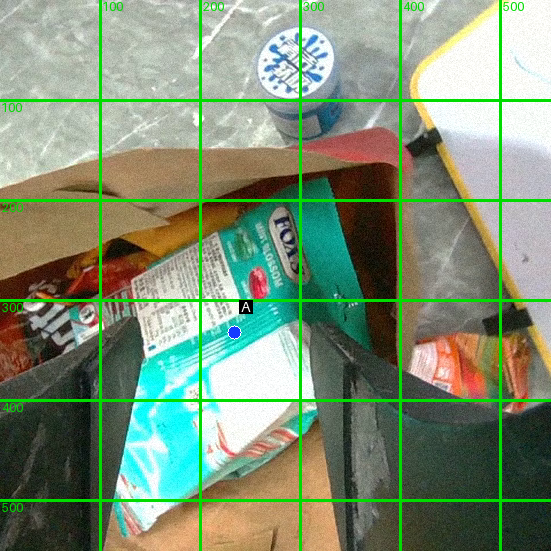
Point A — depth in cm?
22.3cm
